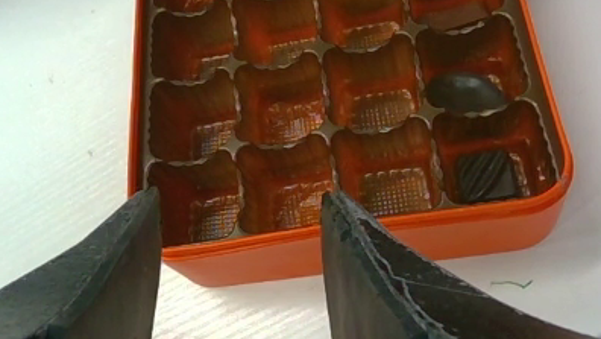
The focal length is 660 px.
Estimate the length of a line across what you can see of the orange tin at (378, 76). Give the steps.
Real span ≈ 18.3 cm
Edge pixels: (131, 137), (535, 39)
Apparent span = √((535 − 131)² + (137 − 39)²) = 416 px
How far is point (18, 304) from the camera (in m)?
0.083
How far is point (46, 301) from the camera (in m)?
0.084
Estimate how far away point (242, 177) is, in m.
0.300
